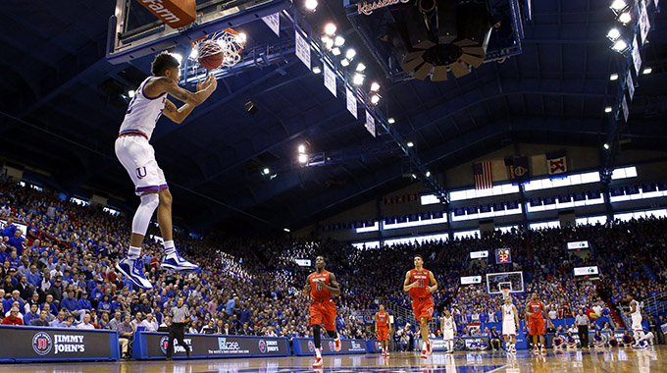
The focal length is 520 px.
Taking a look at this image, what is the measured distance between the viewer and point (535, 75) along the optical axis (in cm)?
3134

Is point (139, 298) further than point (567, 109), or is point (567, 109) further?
point (567, 109)

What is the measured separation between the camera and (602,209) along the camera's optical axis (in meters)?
41.0

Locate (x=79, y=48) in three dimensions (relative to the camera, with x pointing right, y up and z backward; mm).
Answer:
(-10039, 5456, -20469)

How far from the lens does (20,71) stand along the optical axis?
842 inches

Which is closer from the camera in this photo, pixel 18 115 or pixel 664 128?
pixel 18 115

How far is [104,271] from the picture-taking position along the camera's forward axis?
670 inches

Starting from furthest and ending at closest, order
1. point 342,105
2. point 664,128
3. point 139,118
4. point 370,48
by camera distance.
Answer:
1. point 664,128
2. point 342,105
3. point 370,48
4. point 139,118

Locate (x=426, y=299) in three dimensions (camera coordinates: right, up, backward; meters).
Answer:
(2.12, -2.59, -11.80)

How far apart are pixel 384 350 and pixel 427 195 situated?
30037 mm

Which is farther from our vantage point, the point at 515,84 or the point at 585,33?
the point at 515,84

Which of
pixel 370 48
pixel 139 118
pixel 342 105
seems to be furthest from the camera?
pixel 342 105

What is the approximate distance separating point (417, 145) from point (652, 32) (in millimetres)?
18434

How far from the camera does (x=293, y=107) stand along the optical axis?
1116 inches

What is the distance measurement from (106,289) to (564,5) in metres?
22.2

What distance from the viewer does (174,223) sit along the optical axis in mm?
38438

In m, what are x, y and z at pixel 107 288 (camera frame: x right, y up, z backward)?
(-6.73, -3.02, -15.38)

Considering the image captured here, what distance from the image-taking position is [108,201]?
33.3m

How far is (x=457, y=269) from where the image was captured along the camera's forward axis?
1585 inches

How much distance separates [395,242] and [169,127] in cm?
2677

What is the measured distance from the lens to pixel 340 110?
28172 mm

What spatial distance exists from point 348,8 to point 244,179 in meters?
19.9

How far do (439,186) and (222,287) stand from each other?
73.6ft
